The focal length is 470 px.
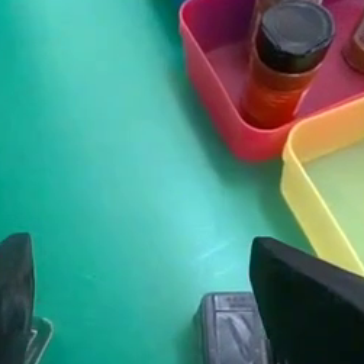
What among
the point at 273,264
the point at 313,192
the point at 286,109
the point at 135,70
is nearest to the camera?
the point at 273,264

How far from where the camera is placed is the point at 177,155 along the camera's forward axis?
0.385 meters

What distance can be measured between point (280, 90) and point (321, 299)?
262 mm

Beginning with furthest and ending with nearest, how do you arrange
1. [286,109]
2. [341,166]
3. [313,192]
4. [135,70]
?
[135,70], [341,166], [286,109], [313,192]

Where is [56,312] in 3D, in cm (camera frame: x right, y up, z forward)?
(-9.2, -9.5, 33.2)

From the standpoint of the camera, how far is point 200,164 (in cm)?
38.3

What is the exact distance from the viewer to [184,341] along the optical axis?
330 millimetres

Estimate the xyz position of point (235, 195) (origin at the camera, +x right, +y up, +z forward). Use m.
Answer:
(0.039, -0.010, 0.373)

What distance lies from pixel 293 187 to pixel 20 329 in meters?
0.269

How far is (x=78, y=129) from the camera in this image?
39.1 centimetres

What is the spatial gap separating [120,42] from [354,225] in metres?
0.247

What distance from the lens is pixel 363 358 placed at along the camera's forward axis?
7.5 cm

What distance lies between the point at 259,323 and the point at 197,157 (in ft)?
0.532

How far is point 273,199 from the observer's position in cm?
37.3

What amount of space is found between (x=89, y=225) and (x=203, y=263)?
0.090 meters

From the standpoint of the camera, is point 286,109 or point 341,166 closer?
point 286,109

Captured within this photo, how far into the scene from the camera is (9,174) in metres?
0.373

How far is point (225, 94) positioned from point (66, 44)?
0.594 feet

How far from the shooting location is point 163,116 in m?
0.398

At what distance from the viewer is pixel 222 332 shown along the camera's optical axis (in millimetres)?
253

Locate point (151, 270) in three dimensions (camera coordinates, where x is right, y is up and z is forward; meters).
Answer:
(-0.024, -0.065, 0.348)

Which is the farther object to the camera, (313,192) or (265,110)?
(265,110)

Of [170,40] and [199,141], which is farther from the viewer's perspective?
[170,40]
